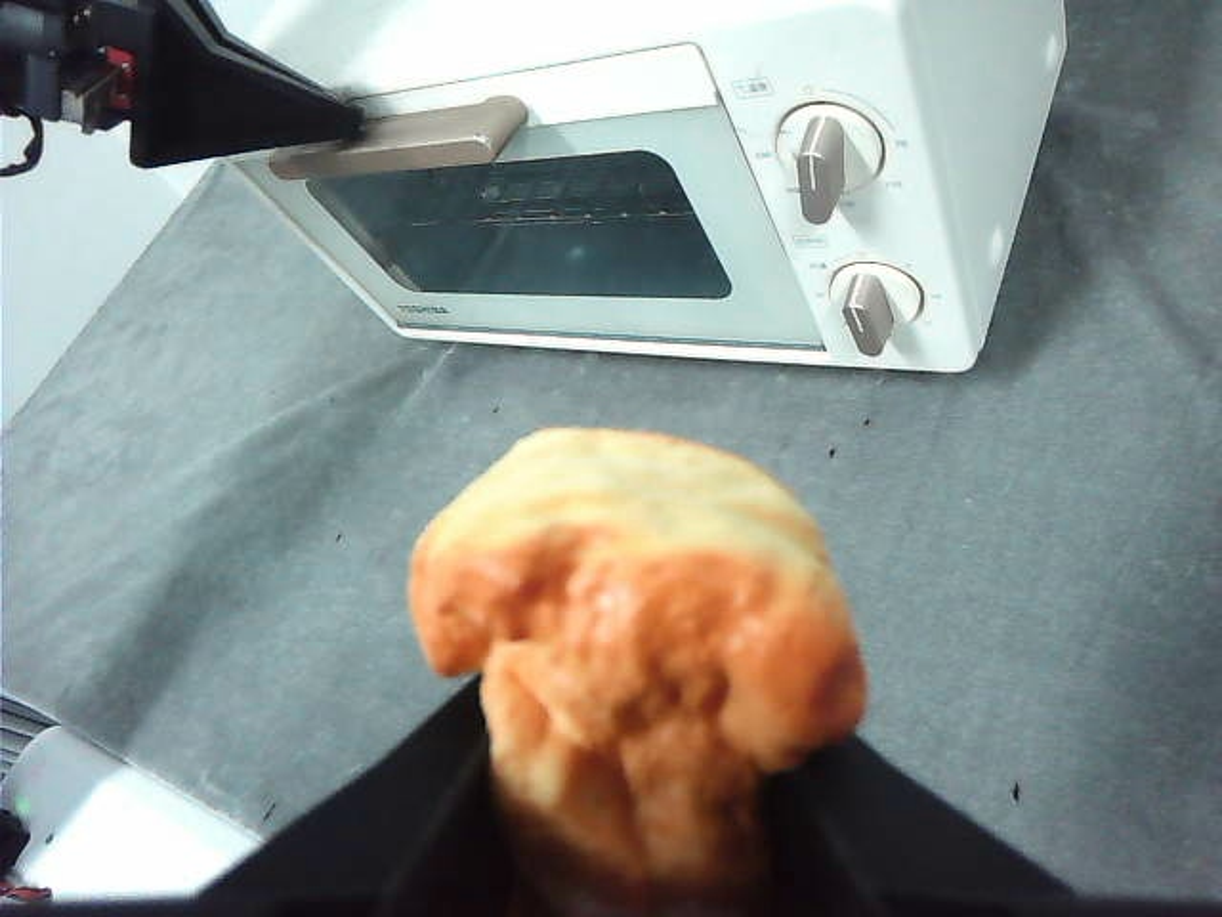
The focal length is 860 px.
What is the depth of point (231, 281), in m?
0.760
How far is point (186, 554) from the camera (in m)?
0.577
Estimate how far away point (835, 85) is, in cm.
26.6
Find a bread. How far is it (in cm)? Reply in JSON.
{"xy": [638, 642], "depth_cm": 7.7}
